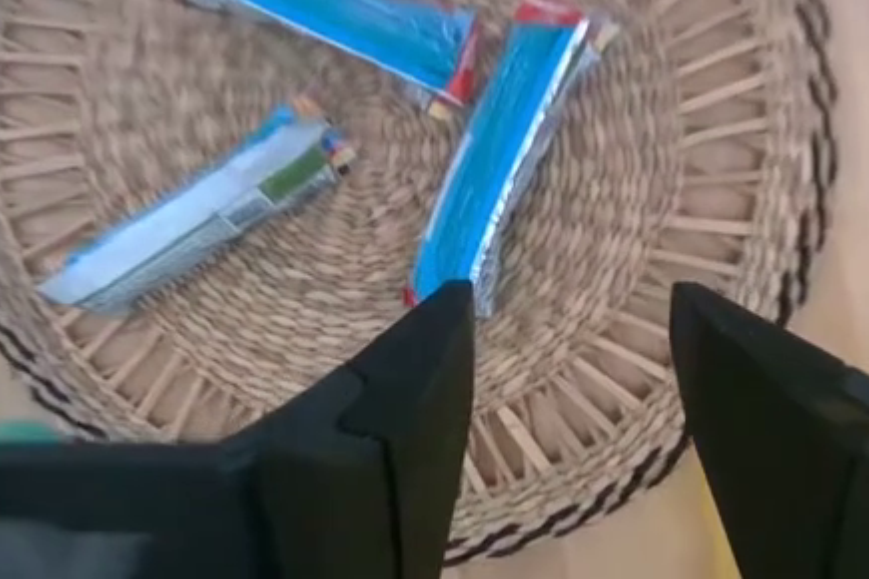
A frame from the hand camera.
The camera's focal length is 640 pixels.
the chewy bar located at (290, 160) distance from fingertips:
16.8 centimetres
